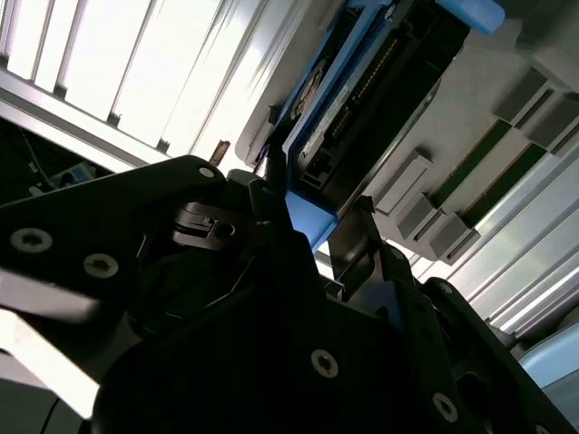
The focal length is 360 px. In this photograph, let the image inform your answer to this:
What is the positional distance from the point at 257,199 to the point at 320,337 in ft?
0.16

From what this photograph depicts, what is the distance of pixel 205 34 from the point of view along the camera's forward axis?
0.24m

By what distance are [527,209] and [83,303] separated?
1.123 feet

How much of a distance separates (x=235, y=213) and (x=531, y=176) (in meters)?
0.28

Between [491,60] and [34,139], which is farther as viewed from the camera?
[34,139]

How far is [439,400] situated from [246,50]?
236mm

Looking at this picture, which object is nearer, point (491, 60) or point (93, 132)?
point (491, 60)

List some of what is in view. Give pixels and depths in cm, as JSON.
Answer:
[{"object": "disk", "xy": [362, 91], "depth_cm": 11.0}]

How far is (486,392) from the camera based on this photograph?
0.298 feet

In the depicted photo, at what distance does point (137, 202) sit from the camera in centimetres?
8.3

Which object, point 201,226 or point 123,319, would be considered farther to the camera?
point 201,226

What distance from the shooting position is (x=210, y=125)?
26.8 cm

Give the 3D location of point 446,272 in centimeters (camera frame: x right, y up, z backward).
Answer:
(14.9, -5.3, -34.0)

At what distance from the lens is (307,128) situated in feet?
0.44

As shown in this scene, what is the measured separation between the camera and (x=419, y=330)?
8.4 cm

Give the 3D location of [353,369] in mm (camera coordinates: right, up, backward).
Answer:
(13, -30, -71)

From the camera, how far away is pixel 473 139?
0.870 feet

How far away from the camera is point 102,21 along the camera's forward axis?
0.760ft
